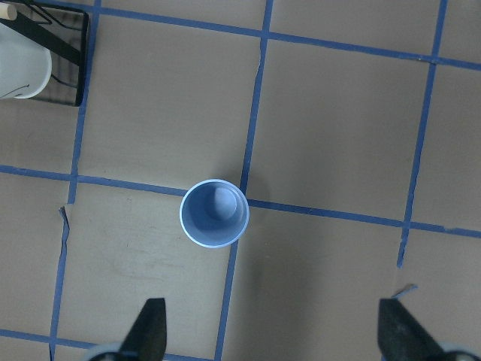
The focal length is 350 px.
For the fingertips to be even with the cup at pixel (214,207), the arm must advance 13 inches.
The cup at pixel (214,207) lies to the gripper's left.
